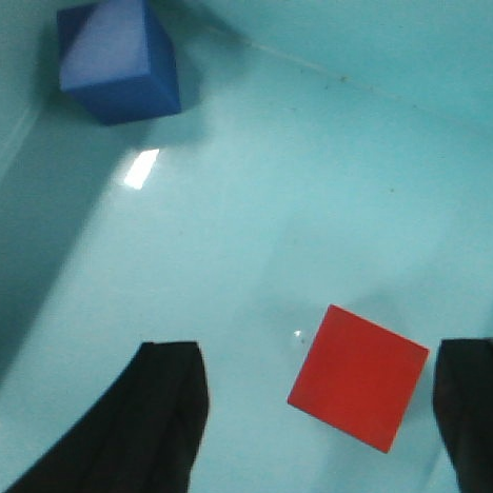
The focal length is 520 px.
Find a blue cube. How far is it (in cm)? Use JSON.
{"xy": [117, 58], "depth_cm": 20.5}
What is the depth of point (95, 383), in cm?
21.4
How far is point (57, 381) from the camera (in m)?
0.215
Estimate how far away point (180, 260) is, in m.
0.221
